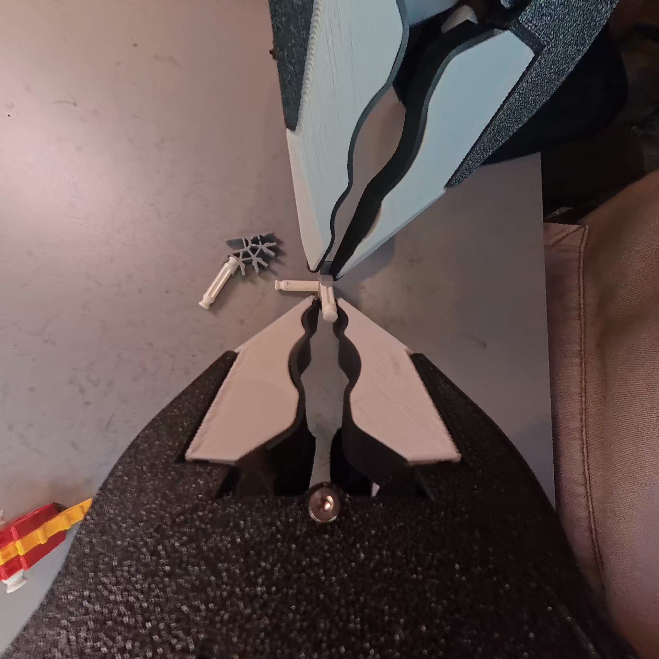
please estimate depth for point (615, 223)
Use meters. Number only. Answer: 0.184
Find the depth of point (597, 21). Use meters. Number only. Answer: 0.076
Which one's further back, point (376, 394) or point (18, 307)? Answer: point (18, 307)
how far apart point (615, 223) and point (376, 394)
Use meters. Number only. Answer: 0.224
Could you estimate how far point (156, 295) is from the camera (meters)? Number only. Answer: 0.157
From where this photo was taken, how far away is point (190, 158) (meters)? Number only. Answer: 0.169
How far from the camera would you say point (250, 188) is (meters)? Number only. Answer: 0.173
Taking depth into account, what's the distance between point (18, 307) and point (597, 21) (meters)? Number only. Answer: 0.259
